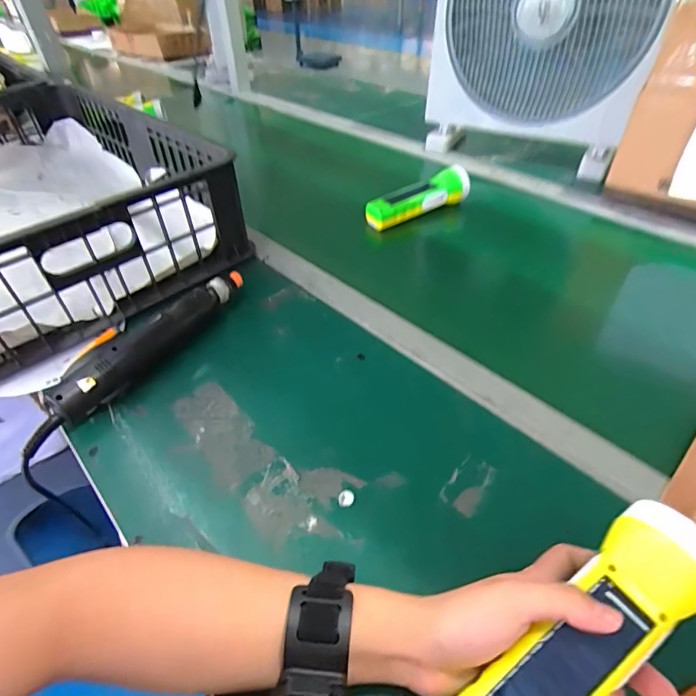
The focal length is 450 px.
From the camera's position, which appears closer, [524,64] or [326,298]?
[326,298]

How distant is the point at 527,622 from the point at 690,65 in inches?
27.01

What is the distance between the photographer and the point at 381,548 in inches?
13.03

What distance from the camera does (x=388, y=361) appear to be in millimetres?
472

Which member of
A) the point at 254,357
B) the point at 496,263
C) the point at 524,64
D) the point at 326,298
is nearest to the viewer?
the point at 254,357

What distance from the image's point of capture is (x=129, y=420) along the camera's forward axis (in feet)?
1.38

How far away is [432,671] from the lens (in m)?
0.24

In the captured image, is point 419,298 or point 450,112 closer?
point 450,112

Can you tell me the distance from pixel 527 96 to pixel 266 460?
2.702 feet

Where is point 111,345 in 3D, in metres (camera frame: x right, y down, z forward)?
(-0.231, -0.003, 0.436)

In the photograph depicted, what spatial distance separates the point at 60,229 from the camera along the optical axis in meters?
0.43

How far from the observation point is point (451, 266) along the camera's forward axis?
3.701 ft

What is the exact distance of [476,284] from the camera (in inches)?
45.20

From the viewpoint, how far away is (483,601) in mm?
237

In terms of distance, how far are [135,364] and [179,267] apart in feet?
0.55

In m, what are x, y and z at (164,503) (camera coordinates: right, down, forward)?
(-0.149, 0.126, 0.362)

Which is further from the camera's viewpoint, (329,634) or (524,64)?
(524,64)

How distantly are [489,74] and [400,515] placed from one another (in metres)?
0.83

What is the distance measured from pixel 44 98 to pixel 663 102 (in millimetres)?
1011

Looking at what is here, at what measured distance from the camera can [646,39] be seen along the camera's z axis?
0.68 m

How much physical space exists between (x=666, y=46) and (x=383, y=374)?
556 mm

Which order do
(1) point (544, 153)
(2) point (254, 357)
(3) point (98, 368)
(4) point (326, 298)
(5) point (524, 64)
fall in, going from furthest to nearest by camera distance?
(1) point (544, 153) > (5) point (524, 64) > (4) point (326, 298) > (2) point (254, 357) > (3) point (98, 368)

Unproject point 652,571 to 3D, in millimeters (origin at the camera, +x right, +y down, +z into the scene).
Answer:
(159, 116, 232)
